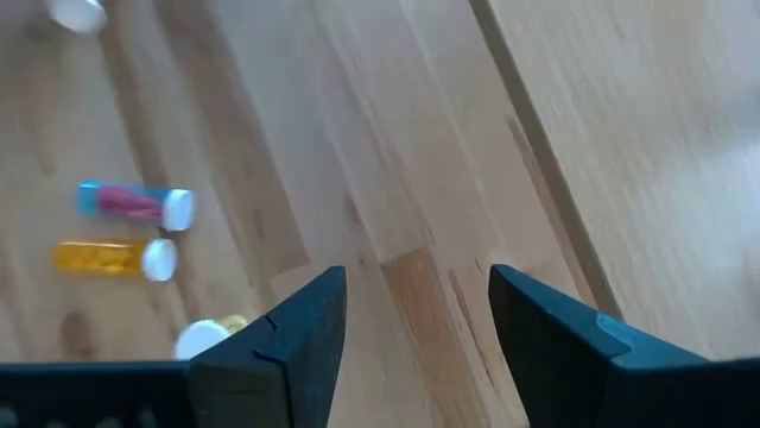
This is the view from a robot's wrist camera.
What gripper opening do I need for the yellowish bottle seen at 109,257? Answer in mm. Something like 22 millimetres.
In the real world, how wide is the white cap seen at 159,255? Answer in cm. Something like 2.3 centimetres.
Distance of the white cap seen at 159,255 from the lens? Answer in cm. Roughly 23.7 centimetres.
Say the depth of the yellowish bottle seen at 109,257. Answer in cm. That's 24.1 centimetres.
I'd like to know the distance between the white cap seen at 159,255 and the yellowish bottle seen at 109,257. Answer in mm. approx 35 millimetres
